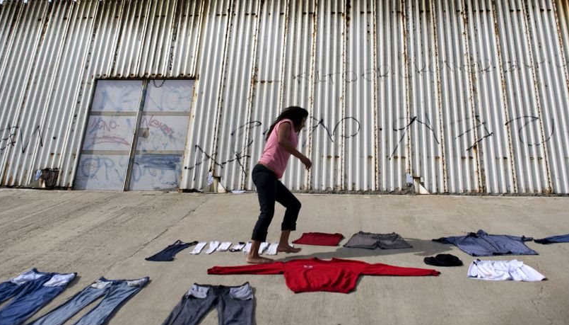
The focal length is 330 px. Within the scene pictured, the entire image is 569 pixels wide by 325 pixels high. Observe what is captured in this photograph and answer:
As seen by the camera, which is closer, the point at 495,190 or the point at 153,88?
the point at 495,190

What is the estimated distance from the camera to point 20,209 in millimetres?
5867

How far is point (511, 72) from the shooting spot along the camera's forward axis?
6.45m

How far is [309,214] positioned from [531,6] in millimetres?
6915

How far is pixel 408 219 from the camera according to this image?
484 centimetres

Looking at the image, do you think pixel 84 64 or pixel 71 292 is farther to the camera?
pixel 84 64

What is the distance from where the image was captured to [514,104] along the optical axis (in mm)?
6299

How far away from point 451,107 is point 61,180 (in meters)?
8.30

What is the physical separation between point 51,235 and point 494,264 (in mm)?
5105

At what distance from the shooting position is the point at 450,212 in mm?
5113

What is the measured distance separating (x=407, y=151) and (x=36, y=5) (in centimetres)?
975

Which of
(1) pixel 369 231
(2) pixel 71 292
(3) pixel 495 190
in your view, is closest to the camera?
(2) pixel 71 292

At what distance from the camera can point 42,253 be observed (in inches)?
151

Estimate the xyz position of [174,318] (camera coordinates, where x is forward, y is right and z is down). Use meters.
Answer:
(2.43, -0.73, 1.06)

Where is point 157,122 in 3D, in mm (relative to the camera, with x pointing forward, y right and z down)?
(7524, -2773, -924)

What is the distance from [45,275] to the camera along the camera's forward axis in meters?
3.22

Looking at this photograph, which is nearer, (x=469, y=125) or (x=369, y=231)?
(x=369, y=231)

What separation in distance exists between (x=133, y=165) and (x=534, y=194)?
8020 millimetres

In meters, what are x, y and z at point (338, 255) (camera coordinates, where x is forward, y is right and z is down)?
(3.56, 0.59, 0.97)

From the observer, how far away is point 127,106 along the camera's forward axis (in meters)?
7.68

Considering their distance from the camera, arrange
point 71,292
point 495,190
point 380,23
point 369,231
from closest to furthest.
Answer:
1. point 71,292
2. point 369,231
3. point 495,190
4. point 380,23

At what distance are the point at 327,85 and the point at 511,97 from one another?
381 cm

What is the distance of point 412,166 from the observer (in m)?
6.34
